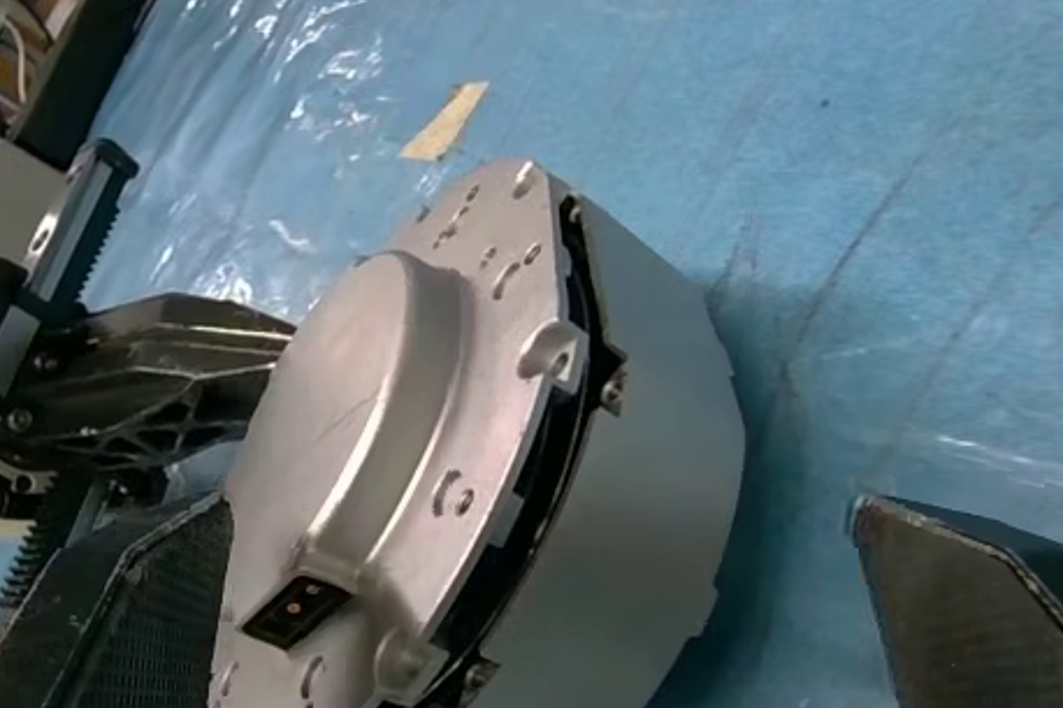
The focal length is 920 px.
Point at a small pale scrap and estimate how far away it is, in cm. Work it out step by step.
Position in the image: (428, 147)
Edges: (416, 159), (485, 81)
Size in pixels = sqrt((485 - 416)^2 + (159 - 81)^2) = 104 px
Actual size: about 2.8 cm
Depth = focal length * actual size / size in pixels = 920 * 2.8 / 104 = 24.8 cm
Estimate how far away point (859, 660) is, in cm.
10.5
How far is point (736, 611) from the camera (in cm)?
11.9
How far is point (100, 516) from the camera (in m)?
0.209
